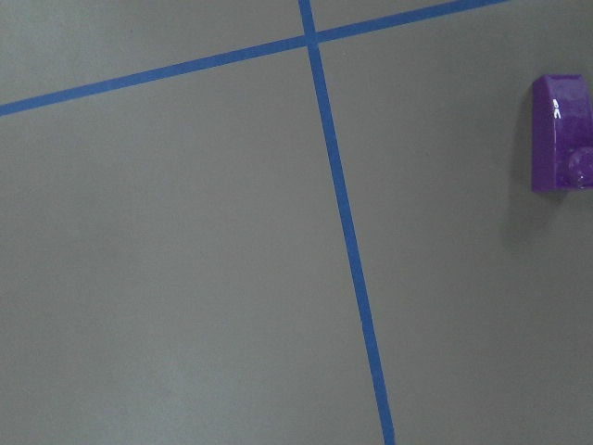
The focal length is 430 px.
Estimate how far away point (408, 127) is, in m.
0.372
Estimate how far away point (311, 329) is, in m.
0.379
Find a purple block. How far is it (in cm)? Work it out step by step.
Location: (562, 111)
Endpoints: (562, 75), (562, 189)
Apparent span = 189 − 75 = 114 px
Real span ≈ 9.4 cm
Distance = focal length × real span ÷ apparent span = 430 × 9.4 ÷ 114 = 35.5 cm
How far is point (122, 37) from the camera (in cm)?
39.1
